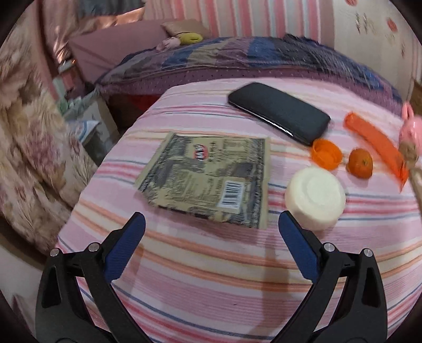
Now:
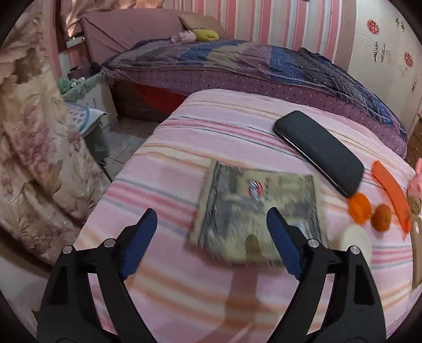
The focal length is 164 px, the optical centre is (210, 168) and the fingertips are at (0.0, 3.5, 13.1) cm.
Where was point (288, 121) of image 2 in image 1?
[242, 92]
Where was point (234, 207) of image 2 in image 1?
[176, 165]
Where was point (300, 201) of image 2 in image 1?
[244, 161]
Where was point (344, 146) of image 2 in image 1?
[305, 102]
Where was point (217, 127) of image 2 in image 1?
[178, 110]
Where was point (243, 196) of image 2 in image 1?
[187, 157]
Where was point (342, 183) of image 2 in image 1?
[300, 134]
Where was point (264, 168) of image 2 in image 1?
[213, 133]
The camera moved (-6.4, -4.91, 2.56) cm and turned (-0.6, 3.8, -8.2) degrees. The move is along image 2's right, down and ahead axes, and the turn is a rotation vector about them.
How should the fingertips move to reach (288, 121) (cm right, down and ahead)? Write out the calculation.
Match in image 1: (242, 92)
Lens distortion: too large to triangulate
Depth by eye ≈ 21.5 cm
Right of the camera ≈ 11.5 cm
Down from the camera ≈ -6.8 cm
Offset = (right, down, depth) - fingertips = (11.5, -6.8, 21.5) - (0.0, 3.5, 13.1) = (11.5, -10.3, 8.4) cm
Between the fingers? no
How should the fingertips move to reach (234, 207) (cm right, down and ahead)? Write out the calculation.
Match in image 1: (176, 165)
Lens distortion: small
Without the rotation = (176, 165) rotated by (0.6, -3.8, 8.2) degrees = (165, 158)
Disparity in x = 165 - 234 = -69 px
Pixels from centre = 165 - 210 = -45 px
Depth = (focal length × move right - pixels from centre × move ahead) / disparity = (164 × (-6.4) - (-45) × 2.56) / (-69) = (-1049.6 - (-115.2)) / (-69) = -934.4 / (-69) = 13.5 cm
Right of the camera ≈ 2.0 cm
Down from the camera ≈ 3.4 cm
Offset = (right, down, depth) - fingertips = (2.0, 3.4, 13.5) - (0.0, 3.5, 13.1) = (2.0, -0.1, 0.4) cm
Between the fingers? maybe
